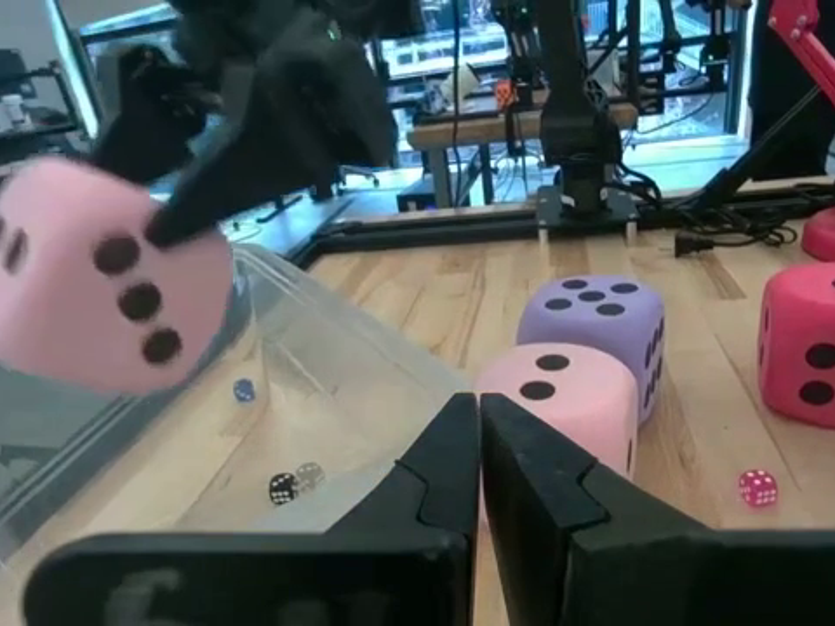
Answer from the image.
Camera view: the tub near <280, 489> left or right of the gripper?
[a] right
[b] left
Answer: b
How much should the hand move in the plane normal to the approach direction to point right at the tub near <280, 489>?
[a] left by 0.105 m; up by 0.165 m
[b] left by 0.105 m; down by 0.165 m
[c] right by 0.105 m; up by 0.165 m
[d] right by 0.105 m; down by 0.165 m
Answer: b
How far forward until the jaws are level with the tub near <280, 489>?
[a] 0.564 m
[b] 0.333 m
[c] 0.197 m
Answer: c
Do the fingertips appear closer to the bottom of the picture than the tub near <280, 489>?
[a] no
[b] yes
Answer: a
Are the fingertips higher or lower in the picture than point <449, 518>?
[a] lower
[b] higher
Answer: b
